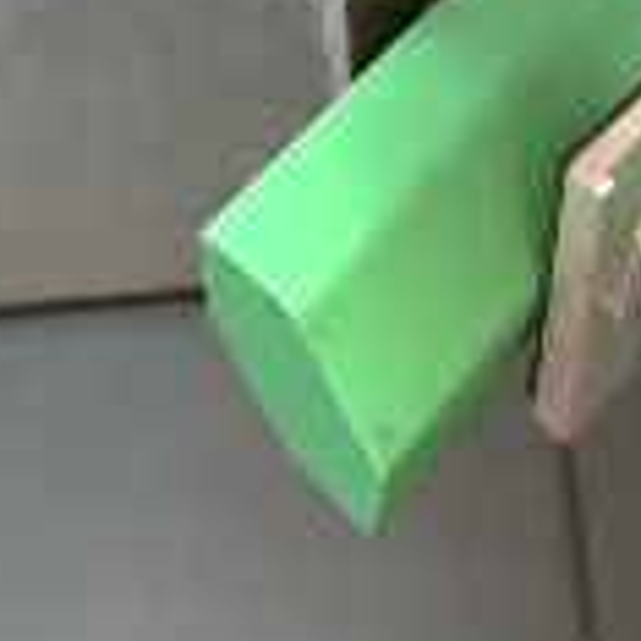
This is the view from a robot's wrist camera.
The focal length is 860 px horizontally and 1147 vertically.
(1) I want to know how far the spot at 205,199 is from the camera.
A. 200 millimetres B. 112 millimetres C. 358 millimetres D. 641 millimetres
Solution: C
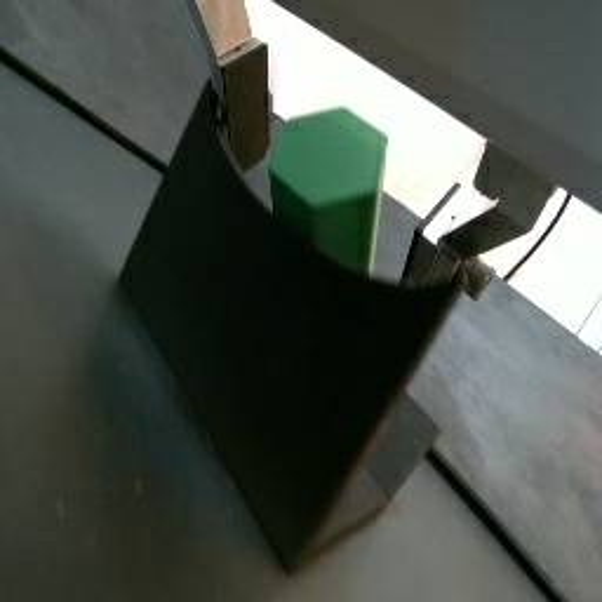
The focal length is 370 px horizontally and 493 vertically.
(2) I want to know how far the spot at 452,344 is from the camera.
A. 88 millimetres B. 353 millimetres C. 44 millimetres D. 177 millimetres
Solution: B
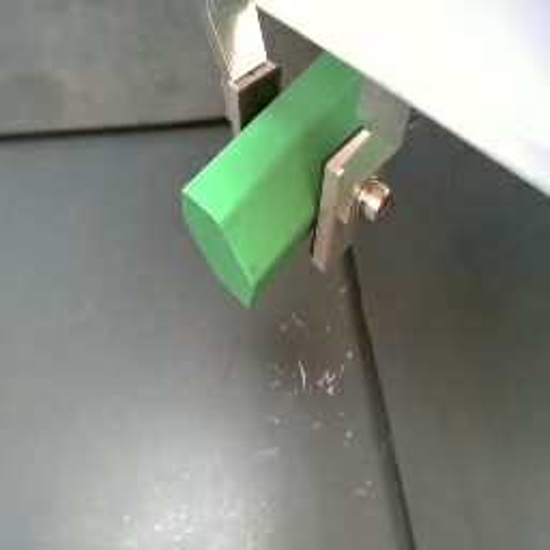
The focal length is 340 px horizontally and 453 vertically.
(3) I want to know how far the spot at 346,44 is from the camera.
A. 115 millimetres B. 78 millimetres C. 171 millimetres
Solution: B
